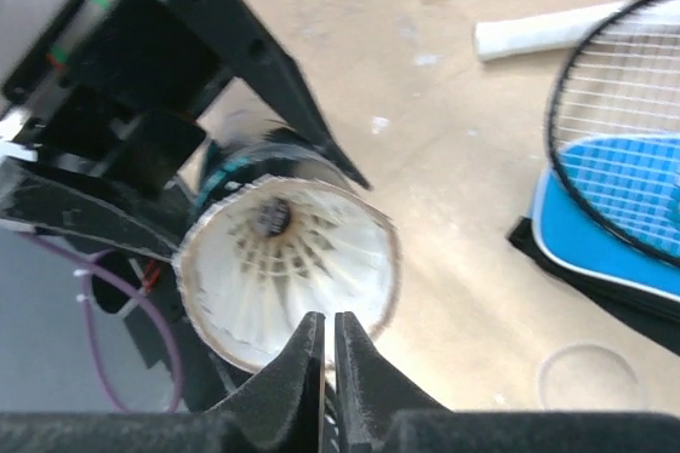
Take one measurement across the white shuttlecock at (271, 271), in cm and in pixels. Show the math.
Real span ~ 6.7 cm
Edges: (182, 298), (395, 234)
Span in the image = sqrt((395 - 182)**2 + (298 - 234)**2) = 222 px
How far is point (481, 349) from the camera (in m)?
0.391
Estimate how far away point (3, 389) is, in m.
0.591
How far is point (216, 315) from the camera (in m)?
0.165
